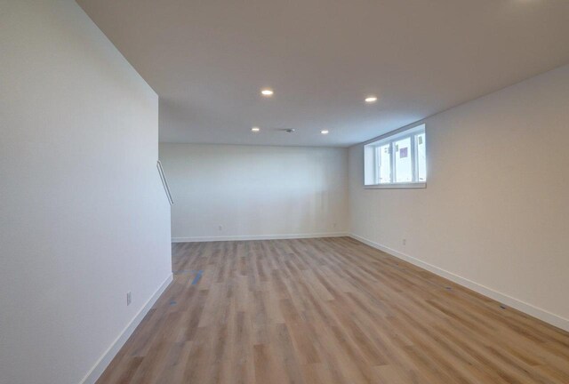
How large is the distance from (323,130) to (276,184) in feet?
7.29

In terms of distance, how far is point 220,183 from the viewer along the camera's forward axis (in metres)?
6.34

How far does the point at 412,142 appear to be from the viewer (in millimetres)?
4492

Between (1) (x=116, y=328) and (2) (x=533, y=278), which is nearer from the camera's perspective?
(1) (x=116, y=328)

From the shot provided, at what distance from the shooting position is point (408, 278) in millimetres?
3582

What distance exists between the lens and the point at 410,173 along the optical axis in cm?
457

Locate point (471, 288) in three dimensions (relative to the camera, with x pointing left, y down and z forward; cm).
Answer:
(-232, 120, 318)

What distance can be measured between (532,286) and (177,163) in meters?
6.41

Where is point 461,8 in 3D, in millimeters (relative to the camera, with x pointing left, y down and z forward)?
(-1089, -1127, 1573)

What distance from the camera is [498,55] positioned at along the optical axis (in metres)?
2.11

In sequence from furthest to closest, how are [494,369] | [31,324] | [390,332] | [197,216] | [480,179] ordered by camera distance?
[197,216] → [480,179] → [390,332] → [494,369] → [31,324]

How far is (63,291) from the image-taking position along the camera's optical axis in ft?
4.52

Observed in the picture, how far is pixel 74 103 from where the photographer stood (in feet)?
4.95

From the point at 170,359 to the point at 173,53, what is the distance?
2.39 metres

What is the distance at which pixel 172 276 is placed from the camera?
12.0 feet

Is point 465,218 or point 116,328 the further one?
point 465,218

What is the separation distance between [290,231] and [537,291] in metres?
4.76

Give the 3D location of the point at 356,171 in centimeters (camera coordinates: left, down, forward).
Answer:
(-180, -52, 636)

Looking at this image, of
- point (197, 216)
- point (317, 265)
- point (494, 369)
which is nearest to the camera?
point (494, 369)

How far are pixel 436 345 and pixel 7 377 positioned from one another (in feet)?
8.47

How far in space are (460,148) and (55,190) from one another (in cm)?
412

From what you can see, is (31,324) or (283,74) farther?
(283,74)

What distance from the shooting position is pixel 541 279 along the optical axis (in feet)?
8.08
